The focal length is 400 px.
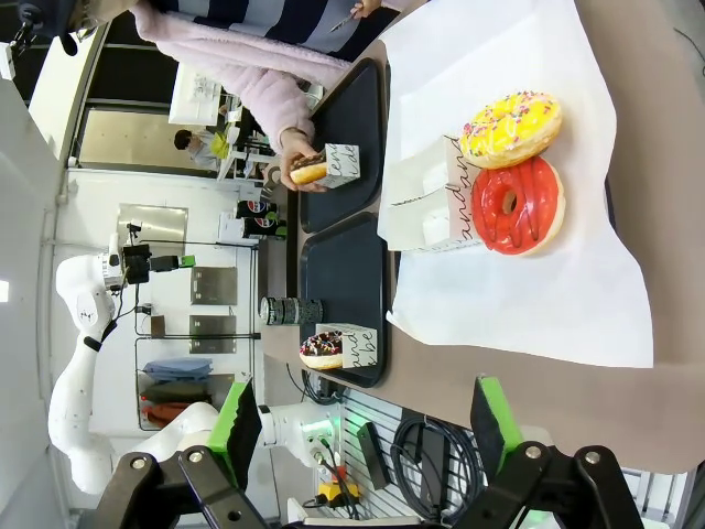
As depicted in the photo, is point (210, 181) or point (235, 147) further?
point (210, 181)

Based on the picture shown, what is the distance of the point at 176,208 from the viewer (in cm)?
349.9

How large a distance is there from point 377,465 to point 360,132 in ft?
2.10

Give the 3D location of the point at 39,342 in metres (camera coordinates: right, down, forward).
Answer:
(-2.665, 0.564, 2.733)

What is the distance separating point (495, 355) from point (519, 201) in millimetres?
152

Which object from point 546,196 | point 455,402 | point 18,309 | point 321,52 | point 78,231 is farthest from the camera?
point 78,231

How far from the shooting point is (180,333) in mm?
3439

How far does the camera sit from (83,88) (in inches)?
118.82

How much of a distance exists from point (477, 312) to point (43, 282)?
3745mm

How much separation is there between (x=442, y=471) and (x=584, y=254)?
1.556 feet

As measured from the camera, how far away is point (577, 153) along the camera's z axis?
0.26m

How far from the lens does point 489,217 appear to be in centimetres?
32.5

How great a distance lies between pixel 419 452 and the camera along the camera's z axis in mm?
652

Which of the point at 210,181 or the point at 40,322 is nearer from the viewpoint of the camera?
the point at 40,322

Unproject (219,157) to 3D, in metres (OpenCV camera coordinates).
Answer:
(-0.894, -0.846, 2.658)

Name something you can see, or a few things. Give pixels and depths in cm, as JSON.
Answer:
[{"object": "yellow donut", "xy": [509, 126], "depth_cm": 27.2}]

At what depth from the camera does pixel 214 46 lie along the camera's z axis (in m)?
0.67

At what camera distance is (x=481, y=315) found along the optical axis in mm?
358
